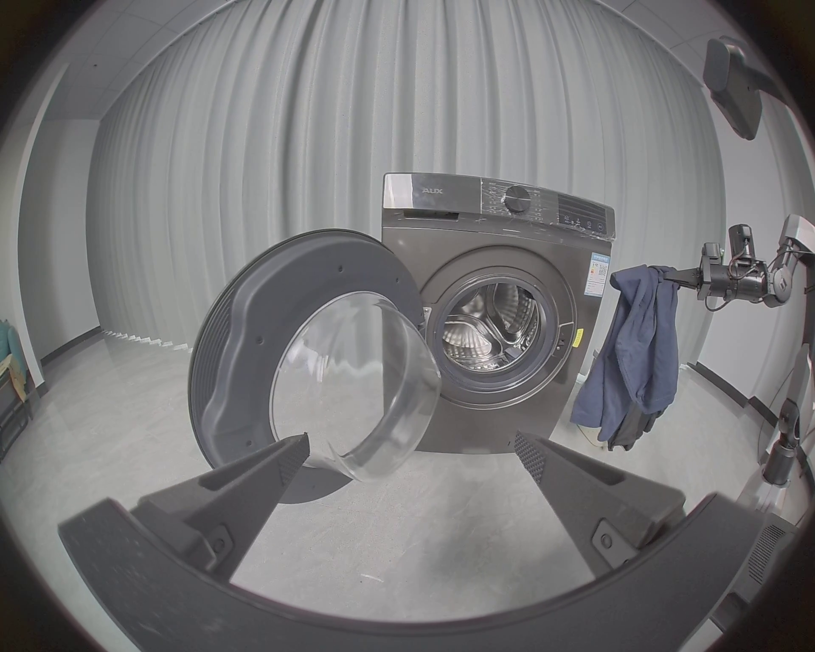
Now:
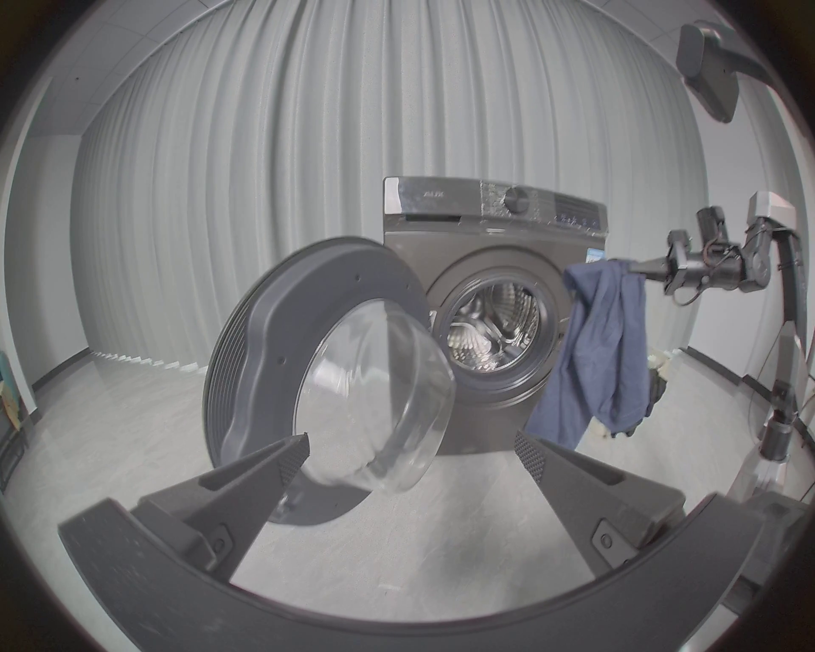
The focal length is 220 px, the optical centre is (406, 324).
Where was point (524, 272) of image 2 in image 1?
[524, 273]
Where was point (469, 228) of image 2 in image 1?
[467, 226]
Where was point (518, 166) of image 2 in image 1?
[530, 167]
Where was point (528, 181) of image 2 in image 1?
[540, 182]
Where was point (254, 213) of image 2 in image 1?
[266, 204]
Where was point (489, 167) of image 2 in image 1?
[500, 168]
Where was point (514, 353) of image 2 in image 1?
[514, 355]
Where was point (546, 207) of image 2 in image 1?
[549, 208]
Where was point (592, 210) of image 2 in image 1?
[599, 213]
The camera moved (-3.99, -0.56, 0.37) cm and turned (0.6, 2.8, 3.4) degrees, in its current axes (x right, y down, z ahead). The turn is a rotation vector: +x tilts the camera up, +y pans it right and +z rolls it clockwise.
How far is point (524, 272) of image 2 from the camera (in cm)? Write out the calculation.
In image 1: (524, 273)
Lens distortion: too large to triangulate
Depth ≈ 49.7 cm
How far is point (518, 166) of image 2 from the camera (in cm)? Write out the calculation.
In image 1: (530, 167)
Lens distortion: too large to triangulate
Depth ≈ 81.5 cm
